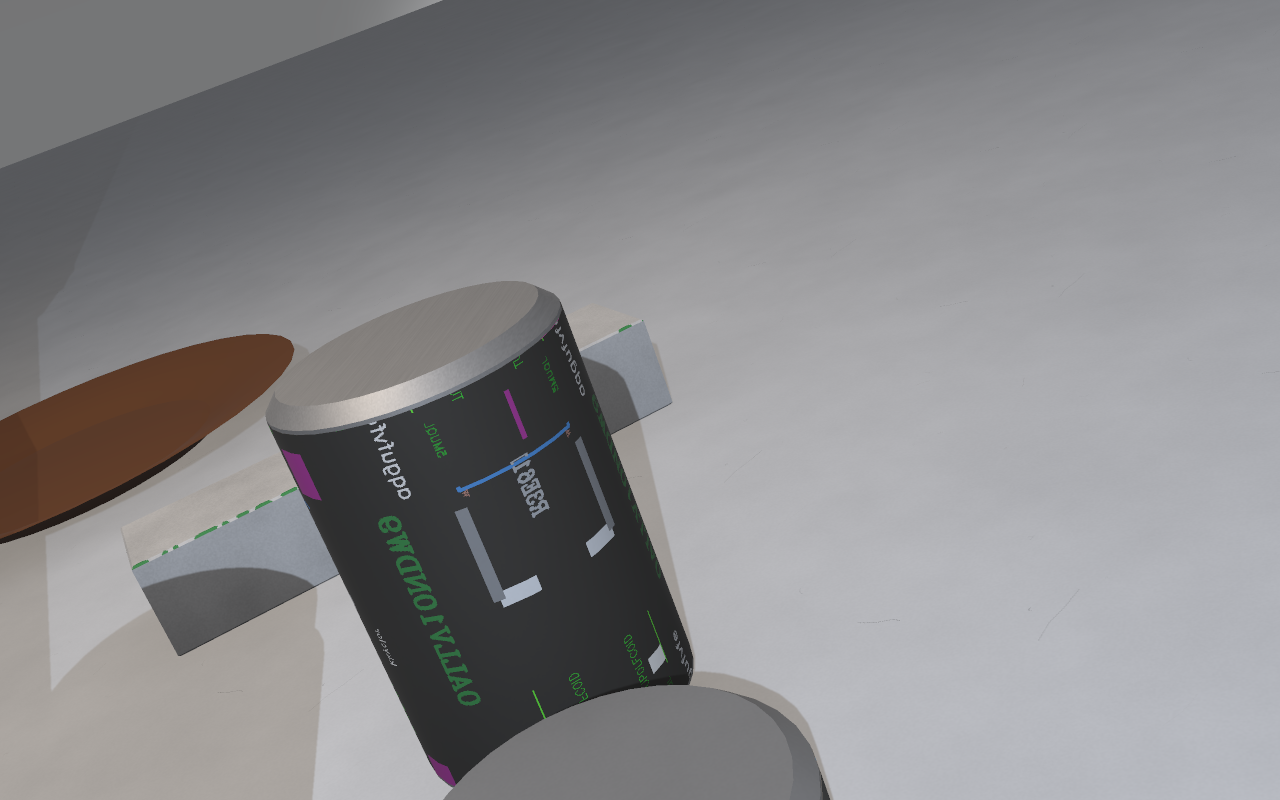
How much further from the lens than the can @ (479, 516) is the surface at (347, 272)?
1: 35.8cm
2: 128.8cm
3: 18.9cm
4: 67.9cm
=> 4: 67.9cm
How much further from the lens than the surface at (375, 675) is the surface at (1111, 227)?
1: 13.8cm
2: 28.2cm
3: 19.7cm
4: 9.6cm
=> 1: 13.8cm
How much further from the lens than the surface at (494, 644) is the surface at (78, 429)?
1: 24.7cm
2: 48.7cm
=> 2: 48.7cm
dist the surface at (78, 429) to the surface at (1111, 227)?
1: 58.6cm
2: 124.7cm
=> 1: 58.6cm
